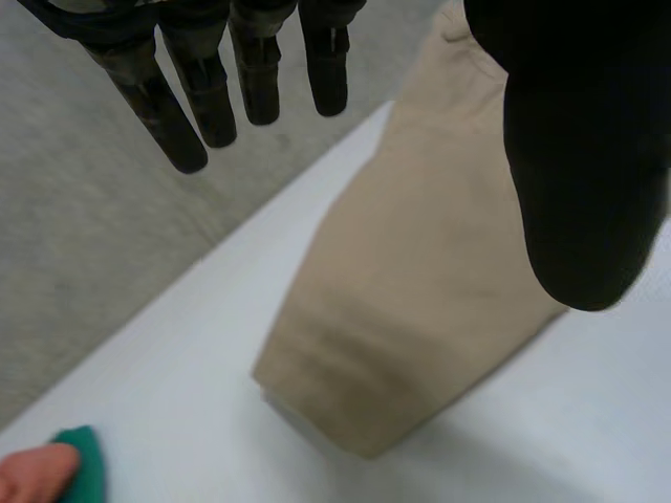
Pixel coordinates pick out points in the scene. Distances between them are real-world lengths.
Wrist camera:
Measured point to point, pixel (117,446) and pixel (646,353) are 16.3 inches apart.
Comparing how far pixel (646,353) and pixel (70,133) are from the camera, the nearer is pixel (646,353).
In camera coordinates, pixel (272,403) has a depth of 12.5 inches.
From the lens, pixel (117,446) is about 14.7 inches away.
